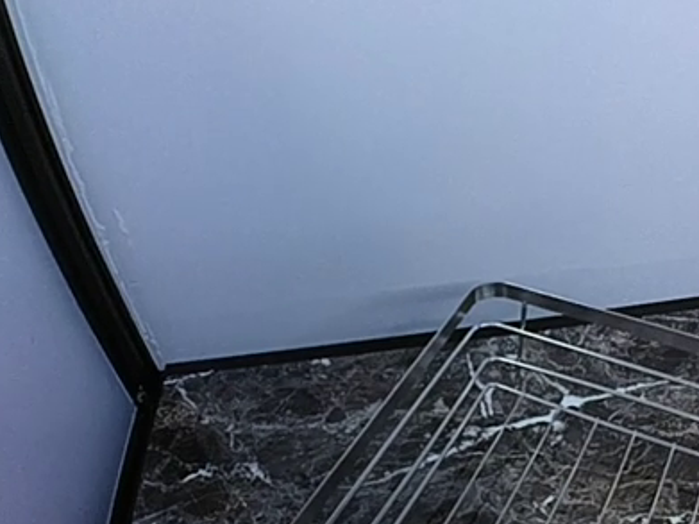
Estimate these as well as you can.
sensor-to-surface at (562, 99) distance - 43.9 cm
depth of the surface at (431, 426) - 46.1 cm
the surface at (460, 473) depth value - 42.3 cm
